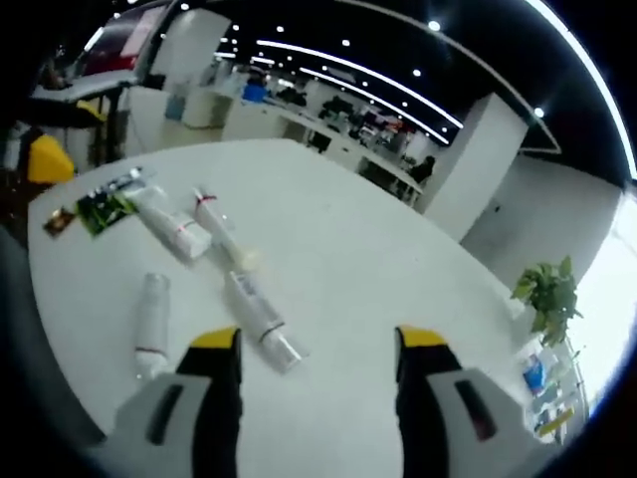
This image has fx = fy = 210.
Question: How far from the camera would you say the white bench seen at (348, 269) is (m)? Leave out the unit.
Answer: 0.360

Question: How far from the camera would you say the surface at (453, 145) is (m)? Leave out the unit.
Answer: 2.305

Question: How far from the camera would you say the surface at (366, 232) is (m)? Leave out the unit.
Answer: 0.513

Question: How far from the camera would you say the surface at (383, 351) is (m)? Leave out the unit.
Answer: 0.245

